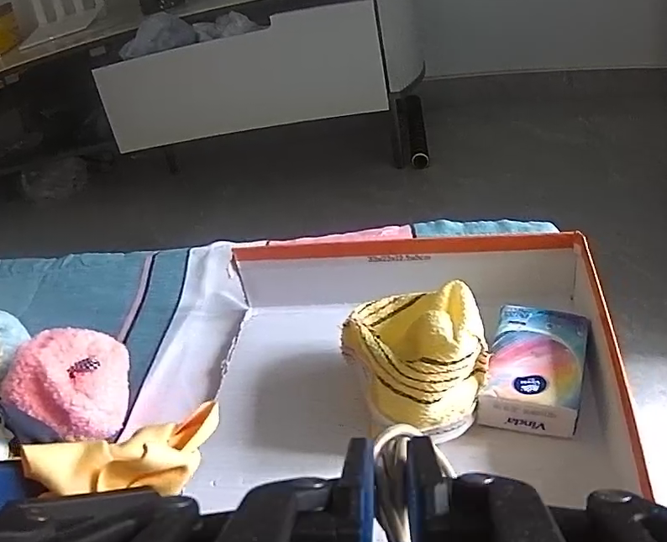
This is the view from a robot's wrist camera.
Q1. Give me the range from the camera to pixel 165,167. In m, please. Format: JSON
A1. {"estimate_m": 1.677}

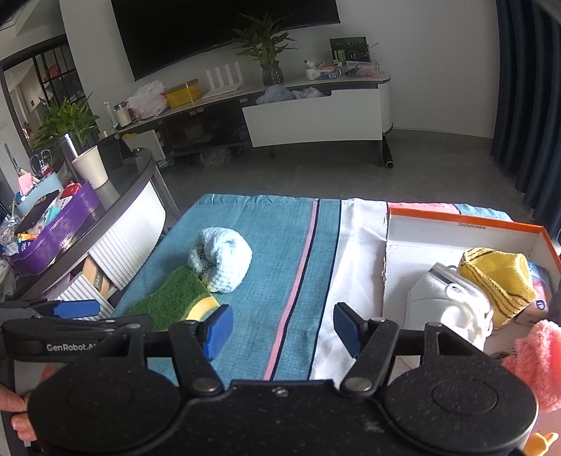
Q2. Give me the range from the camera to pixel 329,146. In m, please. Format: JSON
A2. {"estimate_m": 1.442}

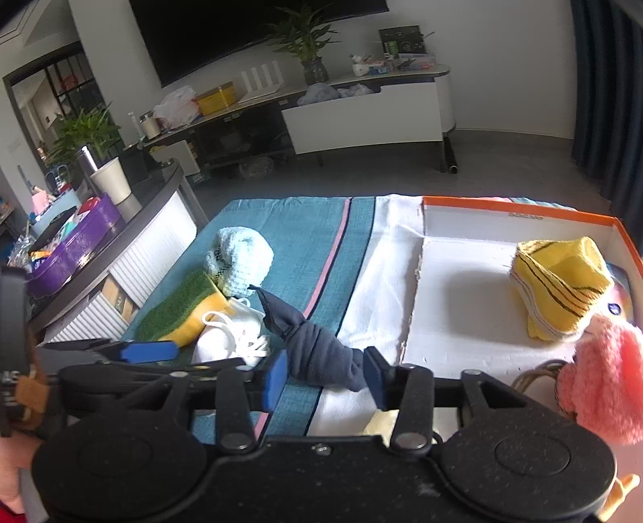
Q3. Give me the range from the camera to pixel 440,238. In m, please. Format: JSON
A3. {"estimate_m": 0.300}

